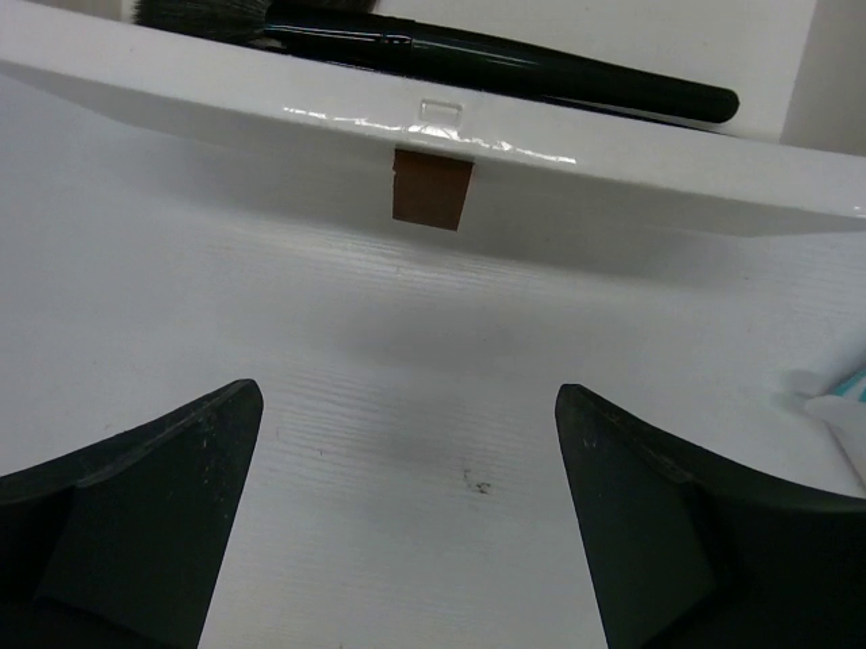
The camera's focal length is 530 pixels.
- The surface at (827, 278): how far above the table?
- Its height is 0 millimetres.
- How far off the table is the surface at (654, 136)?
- It's 142 millimetres up.
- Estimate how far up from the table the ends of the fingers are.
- The drop is 121 millimetres.
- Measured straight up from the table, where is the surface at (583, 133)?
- It's 142 millimetres up.
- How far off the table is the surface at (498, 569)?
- It's 0 millimetres up.
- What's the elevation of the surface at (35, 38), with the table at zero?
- Its height is 141 millimetres.
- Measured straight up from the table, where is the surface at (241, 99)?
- It's 141 millimetres up.
